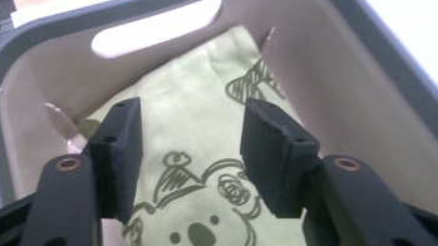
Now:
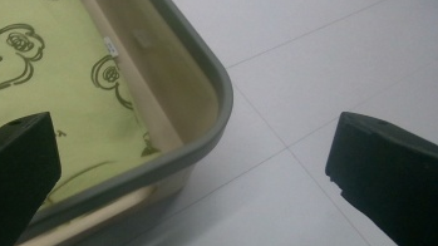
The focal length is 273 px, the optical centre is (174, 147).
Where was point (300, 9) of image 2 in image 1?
out of view
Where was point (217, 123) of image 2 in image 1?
out of view
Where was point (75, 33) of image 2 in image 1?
hidden
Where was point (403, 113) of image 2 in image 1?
out of view
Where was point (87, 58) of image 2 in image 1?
hidden
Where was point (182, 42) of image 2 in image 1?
out of view
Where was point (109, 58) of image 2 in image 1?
hidden
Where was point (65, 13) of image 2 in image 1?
hidden
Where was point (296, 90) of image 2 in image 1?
out of view
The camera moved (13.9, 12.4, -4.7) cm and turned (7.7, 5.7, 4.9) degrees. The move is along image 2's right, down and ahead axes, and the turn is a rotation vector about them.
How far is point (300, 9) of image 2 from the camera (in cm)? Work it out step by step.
Same point in image 1: out of view, so can't triangulate
Estimated depth ≈ 30.5 cm
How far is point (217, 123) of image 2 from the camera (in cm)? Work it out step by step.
Same point in image 1: out of view, so can't triangulate
Estimated depth ≈ 12.2 cm
